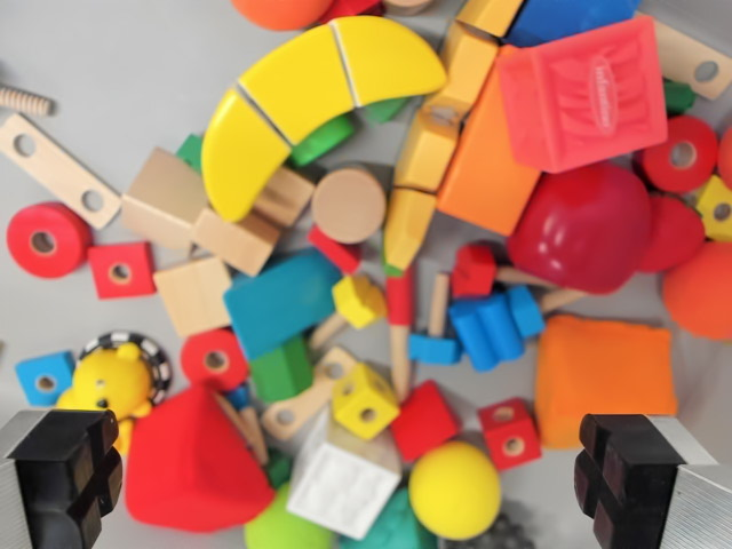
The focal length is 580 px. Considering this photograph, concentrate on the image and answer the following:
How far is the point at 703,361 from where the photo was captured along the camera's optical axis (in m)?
0.40

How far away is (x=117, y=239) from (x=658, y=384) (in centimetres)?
35.8

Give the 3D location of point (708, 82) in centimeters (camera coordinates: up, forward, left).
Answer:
(11.8, 35.5, -20.3)

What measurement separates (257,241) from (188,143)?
0.07 meters

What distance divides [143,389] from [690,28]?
406 mm

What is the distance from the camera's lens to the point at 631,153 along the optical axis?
14.51 inches

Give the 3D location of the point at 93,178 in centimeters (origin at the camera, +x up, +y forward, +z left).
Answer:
(6.0, 36.2, 17.5)

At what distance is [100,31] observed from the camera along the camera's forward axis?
341mm

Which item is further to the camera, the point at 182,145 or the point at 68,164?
the point at 68,164

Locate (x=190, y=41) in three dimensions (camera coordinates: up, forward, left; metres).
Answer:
(0.138, 0.344, 0.109)

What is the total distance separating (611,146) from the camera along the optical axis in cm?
26.1

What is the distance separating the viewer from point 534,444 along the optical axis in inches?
15.46

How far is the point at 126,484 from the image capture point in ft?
1.24

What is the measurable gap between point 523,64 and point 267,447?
31.0cm

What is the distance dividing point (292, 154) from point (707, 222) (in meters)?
0.27

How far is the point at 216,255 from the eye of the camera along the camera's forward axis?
0.34 metres

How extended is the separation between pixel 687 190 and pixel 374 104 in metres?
0.20

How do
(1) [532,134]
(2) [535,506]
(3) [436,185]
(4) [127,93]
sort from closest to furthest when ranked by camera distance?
1. (1) [532,134]
2. (3) [436,185]
3. (4) [127,93]
4. (2) [535,506]

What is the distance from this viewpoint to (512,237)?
33.4 cm

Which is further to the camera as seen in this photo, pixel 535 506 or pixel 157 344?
pixel 535 506

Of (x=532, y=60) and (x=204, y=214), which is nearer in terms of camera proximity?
(x=532, y=60)

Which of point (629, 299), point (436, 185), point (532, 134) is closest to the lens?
point (532, 134)

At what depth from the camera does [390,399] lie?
388mm
